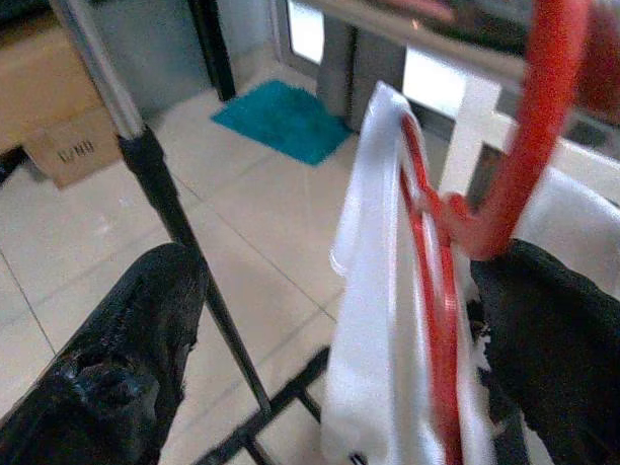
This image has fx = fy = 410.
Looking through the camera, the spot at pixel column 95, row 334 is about 6.4 centimeters away.
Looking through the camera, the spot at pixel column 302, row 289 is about 101.9 centimeters away.
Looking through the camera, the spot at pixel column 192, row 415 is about 84.7 centimeters away.
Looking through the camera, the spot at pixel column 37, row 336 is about 98.9 centimeters away.
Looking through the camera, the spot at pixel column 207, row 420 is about 84.1 centimeters away.
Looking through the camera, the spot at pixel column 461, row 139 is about 74.4 centimeters away.
